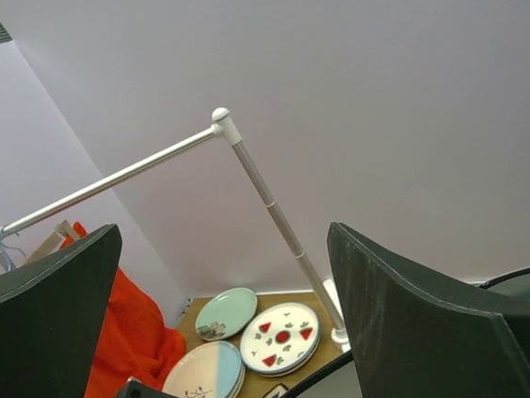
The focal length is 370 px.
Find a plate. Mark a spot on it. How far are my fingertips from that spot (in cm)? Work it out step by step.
Where the fingertips would meet: pixel (221, 232), depth ≈ 14.9 cm
Plate: pixel (227, 313), depth ≈ 106.5 cm
Forward = object depth − fingertip depth = 106.5 − 14.9 = 91.6 cm
Right of the fingertips ≈ -2.1 cm
Down from the fingertips ≈ 35.6 cm
Total distance = √(forward² + right² + down²) = √(91.6² + (-2.1)² + 35.6²) = 98.3 cm
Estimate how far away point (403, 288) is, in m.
0.082
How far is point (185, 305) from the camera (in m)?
1.224
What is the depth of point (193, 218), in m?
1.050
